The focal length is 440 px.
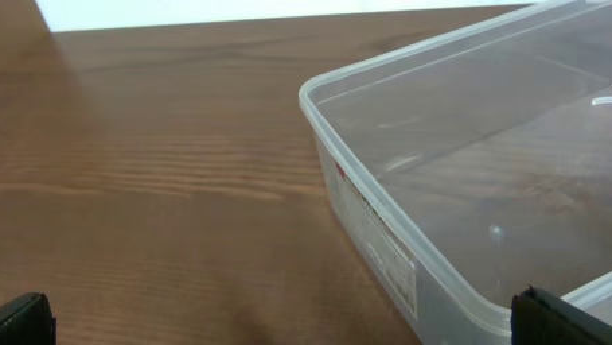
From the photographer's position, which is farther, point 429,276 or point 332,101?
point 332,101

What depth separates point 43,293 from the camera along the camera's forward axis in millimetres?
298

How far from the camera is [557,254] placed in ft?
0.902

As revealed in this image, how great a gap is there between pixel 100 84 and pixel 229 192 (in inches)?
11.04

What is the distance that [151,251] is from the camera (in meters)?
0.315

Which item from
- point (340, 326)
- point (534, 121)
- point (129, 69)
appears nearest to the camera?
point (340, 326)

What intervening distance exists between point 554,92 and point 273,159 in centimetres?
24.5

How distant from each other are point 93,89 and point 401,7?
15.79 inches

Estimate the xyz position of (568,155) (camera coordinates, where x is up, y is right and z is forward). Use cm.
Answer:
(1.3, 20.2, 33.7)

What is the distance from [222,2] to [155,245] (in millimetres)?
404

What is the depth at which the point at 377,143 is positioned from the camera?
32.0 cm

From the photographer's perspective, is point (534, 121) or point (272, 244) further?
point (534, 121)

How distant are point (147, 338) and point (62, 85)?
39.9 cm

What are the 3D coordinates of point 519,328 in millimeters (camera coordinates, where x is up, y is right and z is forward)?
(-30, 41, 85)

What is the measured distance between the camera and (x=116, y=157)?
0.407m

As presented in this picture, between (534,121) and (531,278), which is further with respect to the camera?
(534,121)

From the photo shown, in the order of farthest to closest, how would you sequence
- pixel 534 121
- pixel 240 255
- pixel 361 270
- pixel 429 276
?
pixel 534 121
pixel 240 255
pixel 361 270
pixel 429 276

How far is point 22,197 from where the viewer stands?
37.8 cm

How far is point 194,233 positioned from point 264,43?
310mm

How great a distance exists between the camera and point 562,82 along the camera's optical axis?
1.200 ft

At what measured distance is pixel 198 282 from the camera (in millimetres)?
290

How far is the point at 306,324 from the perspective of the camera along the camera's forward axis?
0.260 metres

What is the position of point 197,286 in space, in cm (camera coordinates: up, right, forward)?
(-7.5, -7.2, 28.9)
